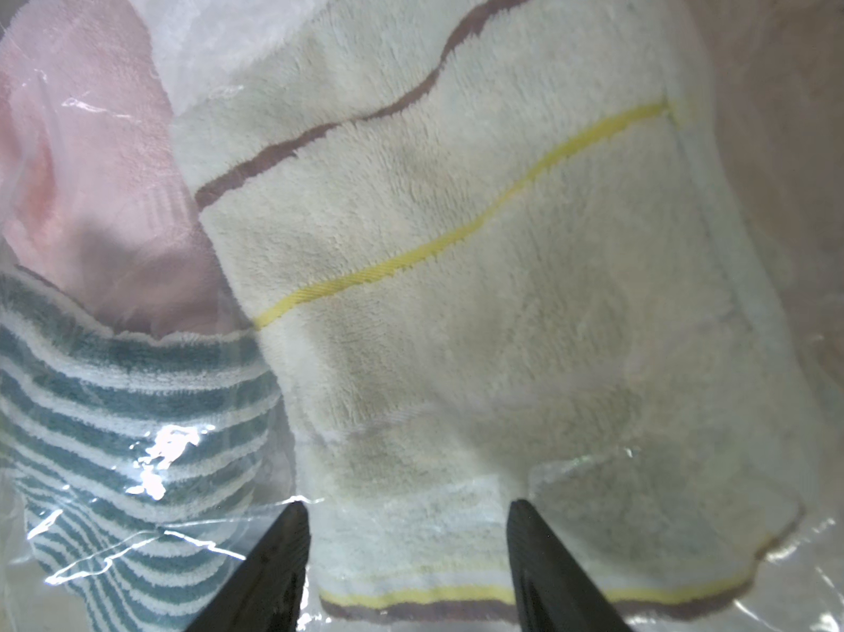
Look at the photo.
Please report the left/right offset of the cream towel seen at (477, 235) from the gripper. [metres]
0.021 metres to the right
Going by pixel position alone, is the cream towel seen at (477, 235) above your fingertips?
yes
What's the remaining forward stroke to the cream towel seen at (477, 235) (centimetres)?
approximately 4.5 centimetres
